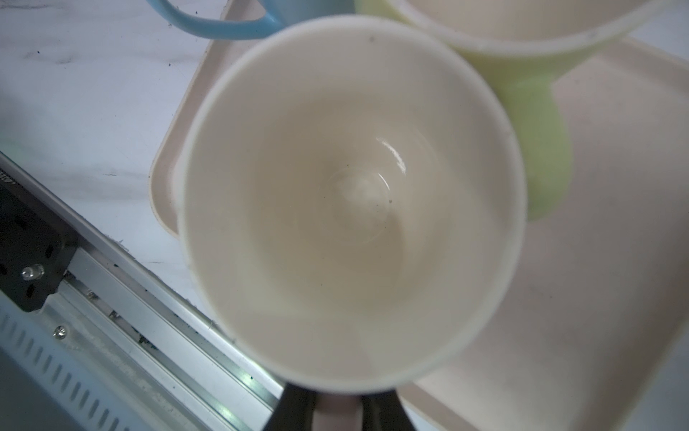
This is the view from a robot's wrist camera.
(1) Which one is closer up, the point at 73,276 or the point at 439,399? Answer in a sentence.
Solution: The point at 439,399 is in front.
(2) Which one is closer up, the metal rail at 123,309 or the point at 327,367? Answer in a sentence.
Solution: The point at 327,367 is in front.
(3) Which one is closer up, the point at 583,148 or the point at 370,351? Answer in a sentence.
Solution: The point at 370,351 is in front.
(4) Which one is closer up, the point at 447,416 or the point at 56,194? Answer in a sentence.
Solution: The point at 447,416 is in front.
